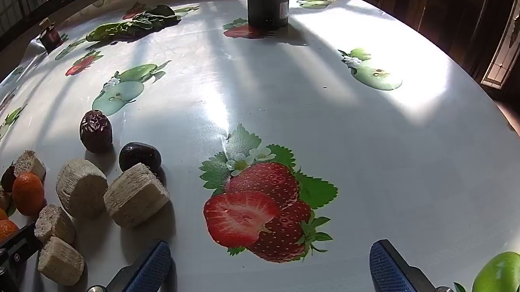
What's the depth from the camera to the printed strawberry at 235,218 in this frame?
That's 0.123m.

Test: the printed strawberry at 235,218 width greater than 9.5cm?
No.

